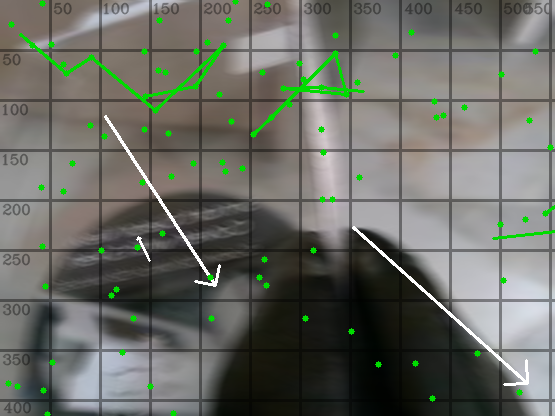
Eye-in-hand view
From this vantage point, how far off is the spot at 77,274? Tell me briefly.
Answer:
5.0 inches from the camera.
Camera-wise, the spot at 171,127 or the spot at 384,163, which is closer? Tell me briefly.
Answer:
That would be the spot at 171,127.
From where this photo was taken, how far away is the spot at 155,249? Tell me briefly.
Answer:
Roughly 5.0 inches.
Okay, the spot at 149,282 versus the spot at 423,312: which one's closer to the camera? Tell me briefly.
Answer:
The spot at 423,312 is the nearer one.
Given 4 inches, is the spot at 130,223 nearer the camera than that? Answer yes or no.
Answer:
no
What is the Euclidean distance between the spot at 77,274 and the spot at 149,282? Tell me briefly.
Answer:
Around 0.8 inches, point to point.
